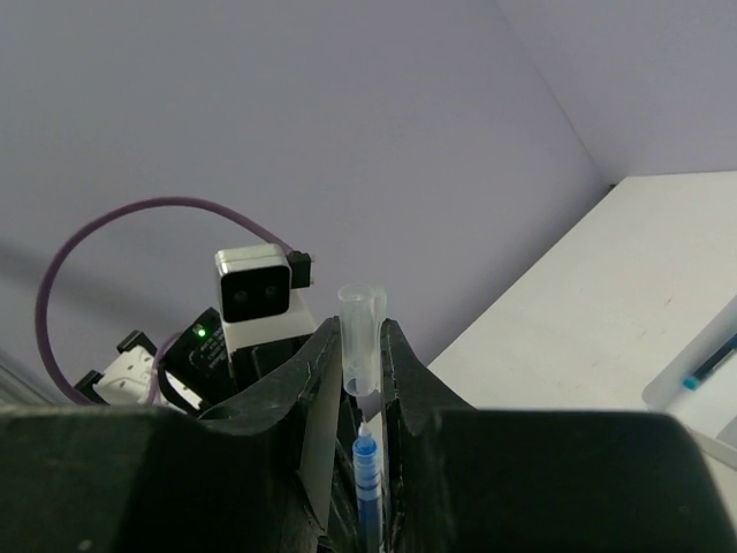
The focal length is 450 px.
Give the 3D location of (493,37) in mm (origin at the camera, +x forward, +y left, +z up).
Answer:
(820, -210, 431)

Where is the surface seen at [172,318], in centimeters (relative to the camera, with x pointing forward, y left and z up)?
(71.5, 32.8, -7.2)

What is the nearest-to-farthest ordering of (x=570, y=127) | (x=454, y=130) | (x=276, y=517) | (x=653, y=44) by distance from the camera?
1. (x=276, y=517)
2. (x=653, y=44)
3. (x=454, y=130)
4. (x=570, y=127)

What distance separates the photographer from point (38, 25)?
623 millimetres

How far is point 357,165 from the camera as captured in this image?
0.783 metres

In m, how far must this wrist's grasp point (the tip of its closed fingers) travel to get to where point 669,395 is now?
0.445

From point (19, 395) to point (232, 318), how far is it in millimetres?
611

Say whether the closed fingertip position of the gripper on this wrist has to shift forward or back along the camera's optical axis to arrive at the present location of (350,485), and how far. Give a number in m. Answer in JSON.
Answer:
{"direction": "forward", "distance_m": 0.060}

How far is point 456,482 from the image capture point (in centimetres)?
3.1

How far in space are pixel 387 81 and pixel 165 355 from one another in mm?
624

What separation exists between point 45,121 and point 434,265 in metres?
0.652

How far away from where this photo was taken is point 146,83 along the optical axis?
0.670 meters

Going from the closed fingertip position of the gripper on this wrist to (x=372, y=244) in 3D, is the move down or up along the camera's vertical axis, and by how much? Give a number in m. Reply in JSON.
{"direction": "up", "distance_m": 0.070}

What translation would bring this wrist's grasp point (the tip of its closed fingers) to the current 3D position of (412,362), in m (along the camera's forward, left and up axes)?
(-0.044, -0.014, -0.002)

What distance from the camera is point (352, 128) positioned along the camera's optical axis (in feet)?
2.532

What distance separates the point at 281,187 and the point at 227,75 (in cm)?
18.9

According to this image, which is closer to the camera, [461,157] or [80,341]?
[80,341]

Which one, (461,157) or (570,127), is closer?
(461,157)

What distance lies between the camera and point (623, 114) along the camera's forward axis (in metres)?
0.761

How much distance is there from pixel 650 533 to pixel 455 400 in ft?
0.184

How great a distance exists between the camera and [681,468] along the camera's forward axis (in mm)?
32

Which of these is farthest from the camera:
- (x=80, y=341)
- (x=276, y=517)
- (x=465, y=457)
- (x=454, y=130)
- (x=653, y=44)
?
(x=454, y=130)

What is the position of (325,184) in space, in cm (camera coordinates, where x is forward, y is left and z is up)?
(77.1, 9.1, 15.0)

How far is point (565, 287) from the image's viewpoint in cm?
73.0

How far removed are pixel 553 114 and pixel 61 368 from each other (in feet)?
3.161

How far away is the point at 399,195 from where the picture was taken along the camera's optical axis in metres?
0.811

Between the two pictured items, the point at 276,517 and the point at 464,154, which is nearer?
the point at 276,517
